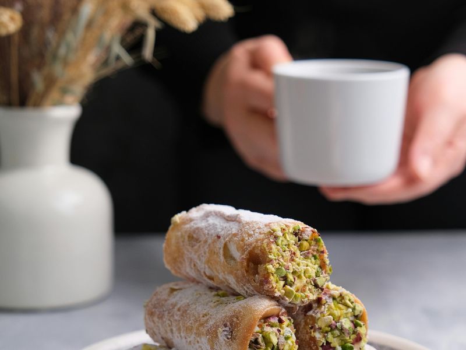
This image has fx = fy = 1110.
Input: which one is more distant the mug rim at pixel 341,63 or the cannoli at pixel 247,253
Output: The mug rim is deeper.
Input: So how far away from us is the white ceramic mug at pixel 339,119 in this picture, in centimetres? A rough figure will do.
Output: Estimated at 70 centimetres.
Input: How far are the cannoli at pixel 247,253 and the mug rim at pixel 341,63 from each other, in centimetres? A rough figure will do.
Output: They're about 24 centimetres apart.
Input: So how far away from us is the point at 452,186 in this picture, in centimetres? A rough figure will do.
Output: About 105 centimetres from the camera.
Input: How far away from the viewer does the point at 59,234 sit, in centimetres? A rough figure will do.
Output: The camera is 73 centimetres from the point at 59,234.
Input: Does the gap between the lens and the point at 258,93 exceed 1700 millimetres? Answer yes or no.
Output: No.
